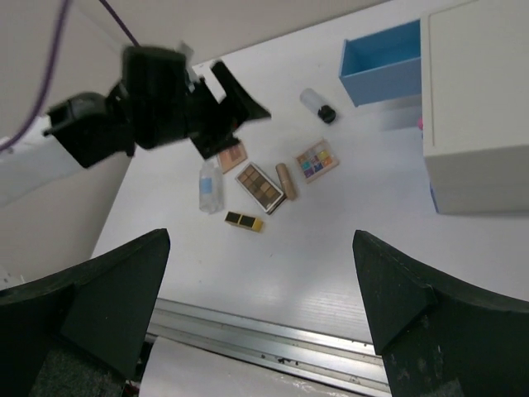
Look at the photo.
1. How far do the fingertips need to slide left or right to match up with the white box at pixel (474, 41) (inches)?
right by 9.5 inches
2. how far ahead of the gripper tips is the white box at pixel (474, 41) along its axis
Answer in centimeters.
30.0 centimeters
